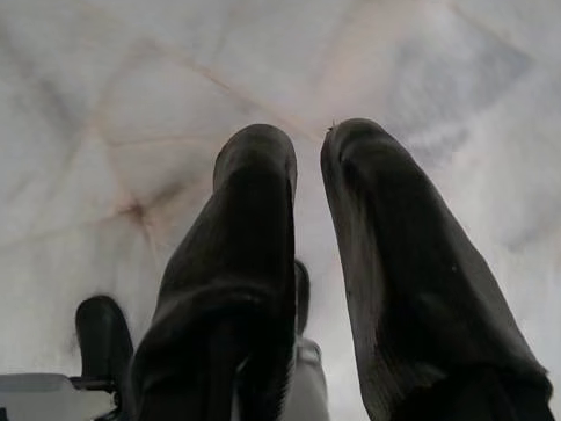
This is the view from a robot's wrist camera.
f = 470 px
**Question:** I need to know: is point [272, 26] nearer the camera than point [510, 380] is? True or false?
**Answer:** false

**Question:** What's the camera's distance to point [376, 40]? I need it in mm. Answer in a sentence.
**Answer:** Its depth is about 626mm.

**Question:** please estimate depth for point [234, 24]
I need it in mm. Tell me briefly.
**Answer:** 639mm or so.

